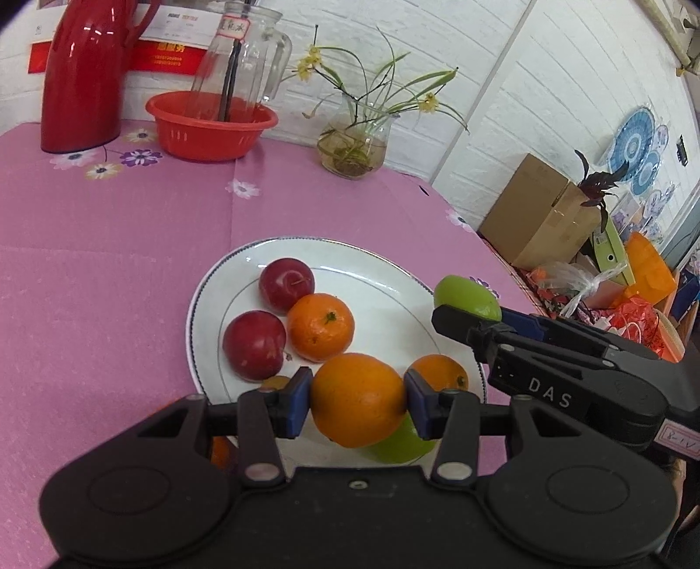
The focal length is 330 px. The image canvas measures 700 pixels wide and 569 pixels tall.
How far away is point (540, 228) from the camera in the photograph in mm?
636

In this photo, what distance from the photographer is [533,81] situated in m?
0.51

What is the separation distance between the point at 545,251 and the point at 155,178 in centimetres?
79.6

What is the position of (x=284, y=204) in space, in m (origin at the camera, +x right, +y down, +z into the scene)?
(-0.084, -0.106, 0.345)

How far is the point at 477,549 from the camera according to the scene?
39mm

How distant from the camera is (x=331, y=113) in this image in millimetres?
483

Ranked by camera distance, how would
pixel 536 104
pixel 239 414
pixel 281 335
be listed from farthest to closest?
pixel 536 104 > pixel 281 335 > pixel 239 414

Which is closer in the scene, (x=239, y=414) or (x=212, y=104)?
(x=239, y=414)

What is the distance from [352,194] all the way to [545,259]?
56.3 cm

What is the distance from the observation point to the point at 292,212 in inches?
13.31

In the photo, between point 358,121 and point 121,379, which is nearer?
point 121,379

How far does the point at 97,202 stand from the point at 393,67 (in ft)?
1.58

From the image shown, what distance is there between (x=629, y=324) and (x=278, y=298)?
29.61 inches

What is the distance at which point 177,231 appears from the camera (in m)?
0.25

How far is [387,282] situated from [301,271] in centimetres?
9.1

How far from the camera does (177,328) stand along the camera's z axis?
0.18 meters

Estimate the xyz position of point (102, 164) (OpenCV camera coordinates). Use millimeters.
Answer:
(-303, -159, 268)

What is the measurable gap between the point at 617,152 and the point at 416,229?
0.87 metres

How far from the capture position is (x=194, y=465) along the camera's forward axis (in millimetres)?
56

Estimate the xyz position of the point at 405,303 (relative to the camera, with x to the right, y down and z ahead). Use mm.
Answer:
(39, 3, 273)

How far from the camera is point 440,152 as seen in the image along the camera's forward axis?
60.7cm

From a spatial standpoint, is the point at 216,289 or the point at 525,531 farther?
the point at 216,289

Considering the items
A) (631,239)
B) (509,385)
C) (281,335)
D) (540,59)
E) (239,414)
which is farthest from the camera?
(631,239)
